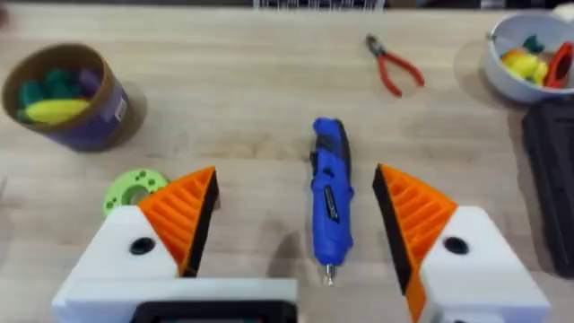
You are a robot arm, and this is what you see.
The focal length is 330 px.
Q1. Could a parallel gripper set to 2.4 in close around the blue screwdriver seen at (332, 188)?
[A] No [B] Yes
A1. B

Q2. How long does the blue screwdriver seen at (332, 188) measure from end to end?
[A] 8.2 in [B] 5.6 in [C] 3.9 in [D] 11.8 in
A2. A

Q3. The white bowl seen at (544, 25) to the green disc seen at (138, 183), how far?
[A] 25.0 in [B] 11.9 in
A3. A

